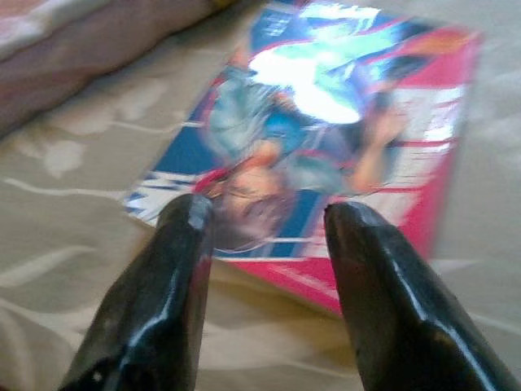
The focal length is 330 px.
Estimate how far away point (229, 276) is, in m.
0.164
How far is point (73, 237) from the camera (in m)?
0.188
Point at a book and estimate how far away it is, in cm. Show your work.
Pixel: (335, 105)
Opposite edges: (211, 83), (444, 192)
Apparent size = √((444 − 211)² + (192 − 83)²) = 257 px
Actual size ≈ 15.7 cm
Depth = focal length × actual size / apparent size = 330 × 15.7 / 257 = 20.2 cm
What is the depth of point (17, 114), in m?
0.221
